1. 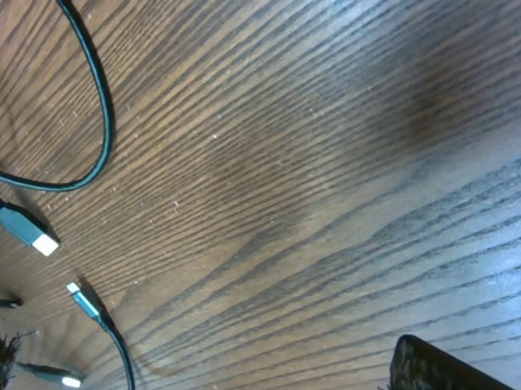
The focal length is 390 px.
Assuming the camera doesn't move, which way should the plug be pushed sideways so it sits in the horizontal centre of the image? right
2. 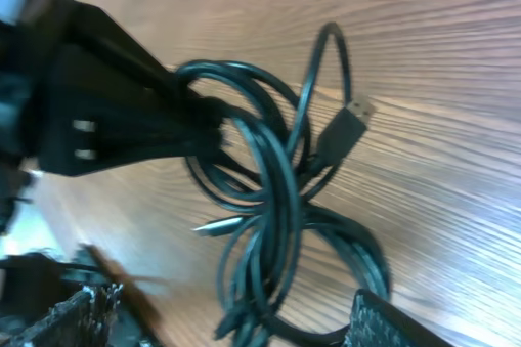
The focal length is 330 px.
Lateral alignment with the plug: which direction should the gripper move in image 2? right
